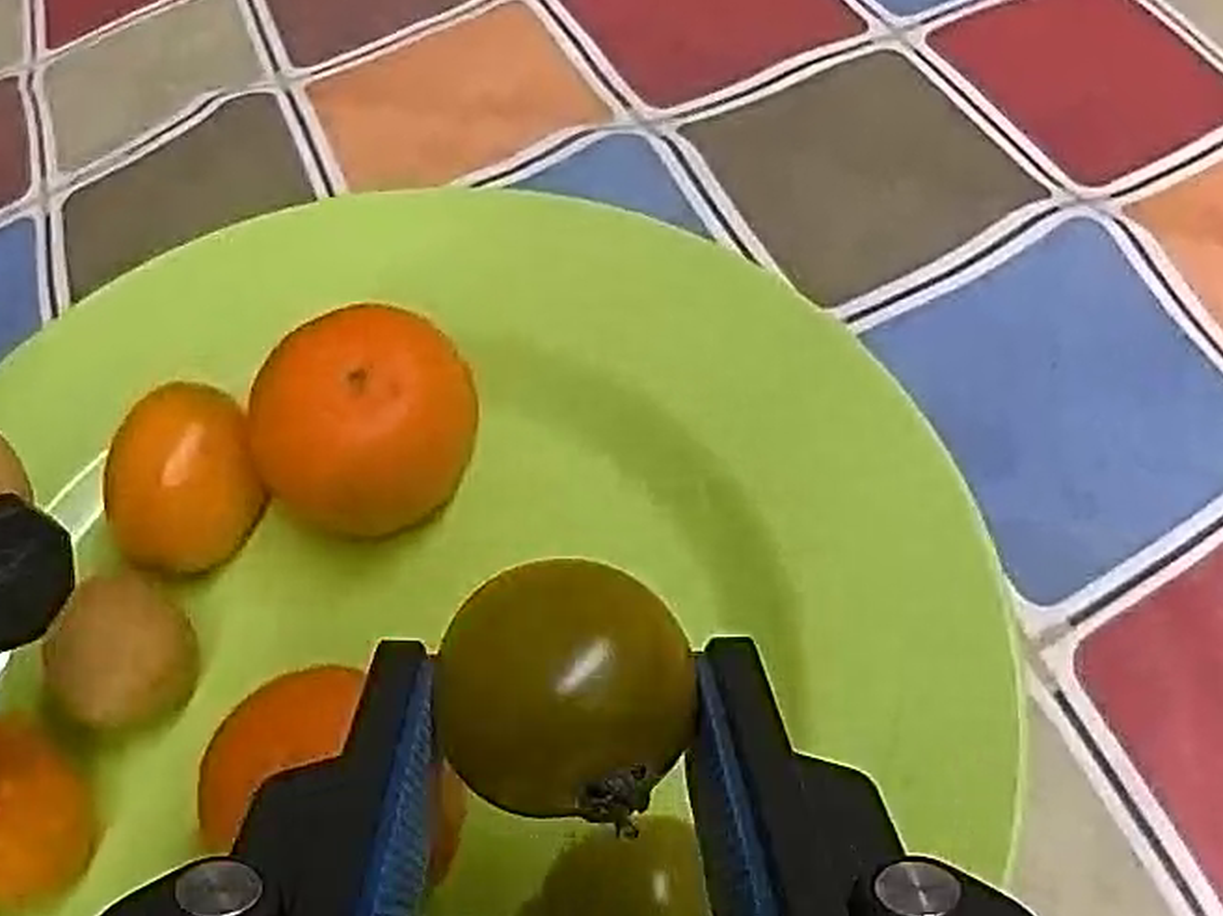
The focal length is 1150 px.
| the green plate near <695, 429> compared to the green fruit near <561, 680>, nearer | green fruit |
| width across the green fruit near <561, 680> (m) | 0.026 |
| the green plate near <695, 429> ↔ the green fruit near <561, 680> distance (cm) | 10.0 |
